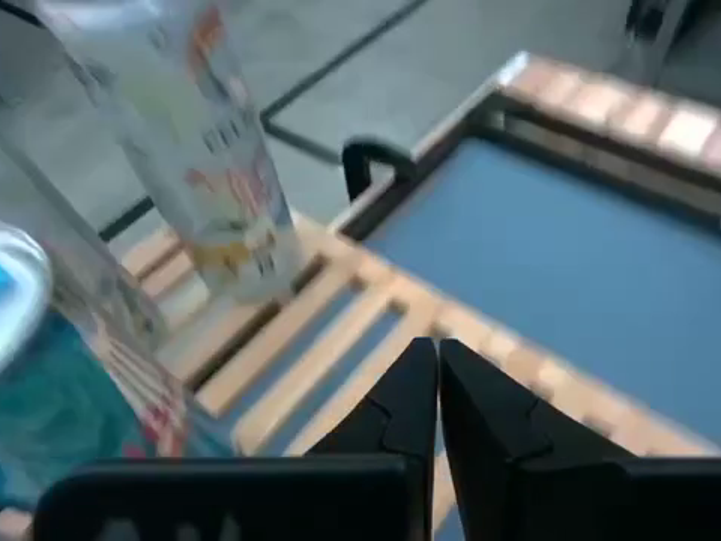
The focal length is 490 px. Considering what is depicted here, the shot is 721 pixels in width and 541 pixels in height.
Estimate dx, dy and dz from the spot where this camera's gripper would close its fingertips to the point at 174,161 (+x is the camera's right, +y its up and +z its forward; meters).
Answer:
(-0.088, 0.062, 0.083)

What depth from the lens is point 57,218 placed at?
172mm

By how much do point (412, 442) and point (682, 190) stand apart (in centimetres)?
54.0

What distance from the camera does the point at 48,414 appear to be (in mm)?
105

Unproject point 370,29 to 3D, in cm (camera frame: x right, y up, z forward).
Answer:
(5.1, 119.2, 240.8)

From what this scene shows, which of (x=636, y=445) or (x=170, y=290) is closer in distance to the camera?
(x=636, y=445)

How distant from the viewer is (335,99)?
2.052m

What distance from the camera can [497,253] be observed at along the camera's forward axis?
0.479 meters

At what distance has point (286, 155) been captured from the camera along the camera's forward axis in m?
1.862

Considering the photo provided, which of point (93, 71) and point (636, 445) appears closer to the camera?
point (93, 71)

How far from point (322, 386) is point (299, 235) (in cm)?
8.9

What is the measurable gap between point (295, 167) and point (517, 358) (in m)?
1.665

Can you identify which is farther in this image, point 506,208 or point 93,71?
point 506,208

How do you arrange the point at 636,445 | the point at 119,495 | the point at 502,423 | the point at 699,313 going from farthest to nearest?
the point at 699,313, the point at 636,445, the point at 502,423, the point at 119,495

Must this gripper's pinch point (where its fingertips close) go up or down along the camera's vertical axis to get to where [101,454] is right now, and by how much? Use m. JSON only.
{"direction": "down", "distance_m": 0.024}

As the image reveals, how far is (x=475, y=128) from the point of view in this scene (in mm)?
596

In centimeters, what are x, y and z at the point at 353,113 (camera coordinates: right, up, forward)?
(-2.4, 63.3, 197.3)

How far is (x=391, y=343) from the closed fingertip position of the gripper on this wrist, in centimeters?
13.3

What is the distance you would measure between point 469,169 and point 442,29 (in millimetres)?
2063

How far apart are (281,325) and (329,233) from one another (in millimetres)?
64

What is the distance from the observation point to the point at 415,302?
0.250m

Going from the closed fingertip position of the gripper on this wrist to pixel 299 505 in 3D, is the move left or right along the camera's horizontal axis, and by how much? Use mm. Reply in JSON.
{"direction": "left", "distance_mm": 21}

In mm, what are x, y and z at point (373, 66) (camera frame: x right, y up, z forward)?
(60, 912, 2183)

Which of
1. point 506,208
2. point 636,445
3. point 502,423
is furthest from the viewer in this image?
point 506,208

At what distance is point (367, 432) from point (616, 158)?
561 millimetres

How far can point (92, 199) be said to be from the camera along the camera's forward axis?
1904 mm

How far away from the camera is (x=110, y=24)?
0.160m
